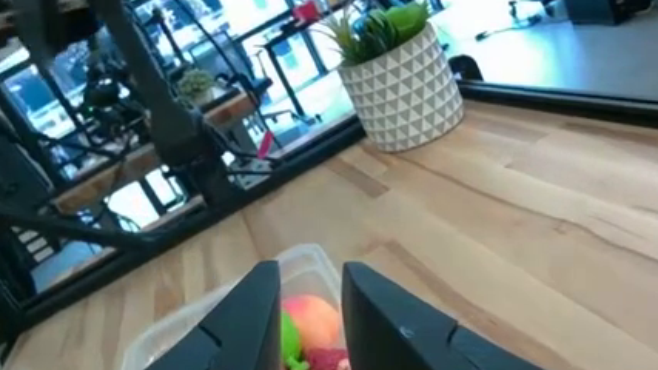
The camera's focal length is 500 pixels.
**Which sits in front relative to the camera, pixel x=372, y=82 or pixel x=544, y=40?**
pixel x=372, y=82

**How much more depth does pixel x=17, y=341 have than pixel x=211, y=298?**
284 millimeters

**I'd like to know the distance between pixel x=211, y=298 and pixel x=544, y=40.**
3612 millimeters

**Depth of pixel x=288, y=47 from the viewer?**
3784 millimeters

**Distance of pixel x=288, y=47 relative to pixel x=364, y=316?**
3856 millimeters

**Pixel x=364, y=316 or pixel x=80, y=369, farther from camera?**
pixel x=80, y=369

